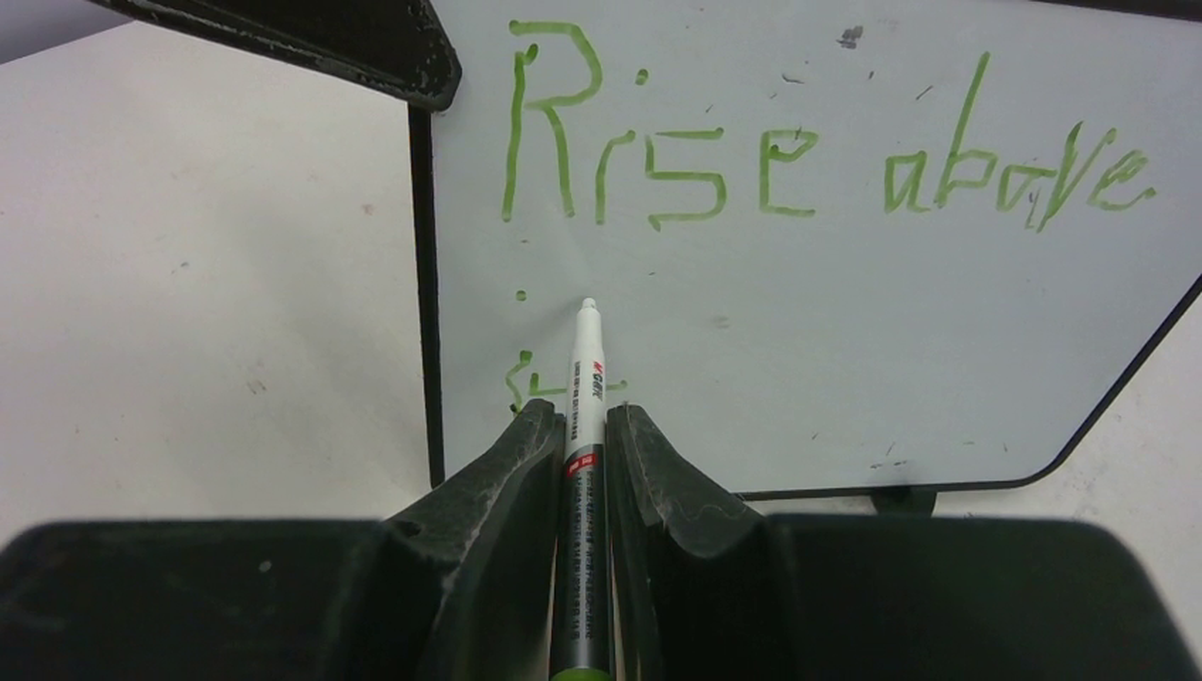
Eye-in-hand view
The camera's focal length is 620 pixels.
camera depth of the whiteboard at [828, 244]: 20 centimetres
